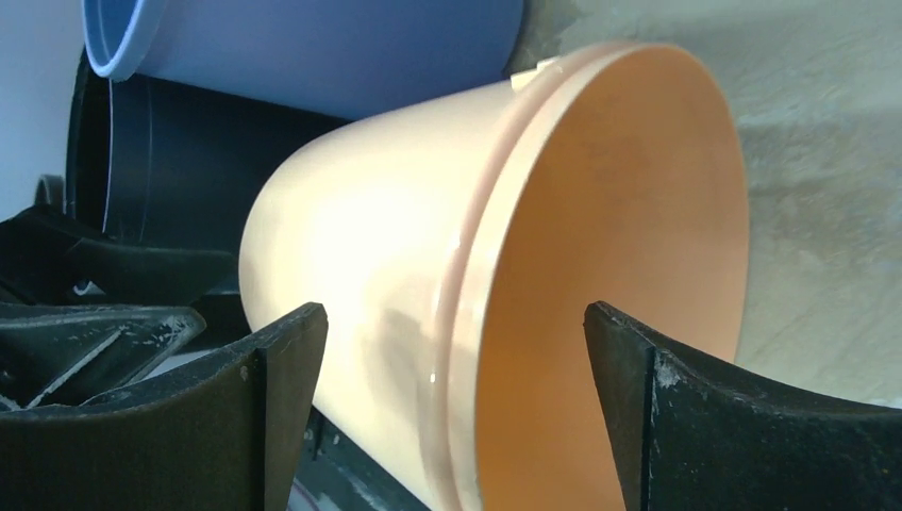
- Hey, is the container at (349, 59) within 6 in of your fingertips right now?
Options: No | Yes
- No
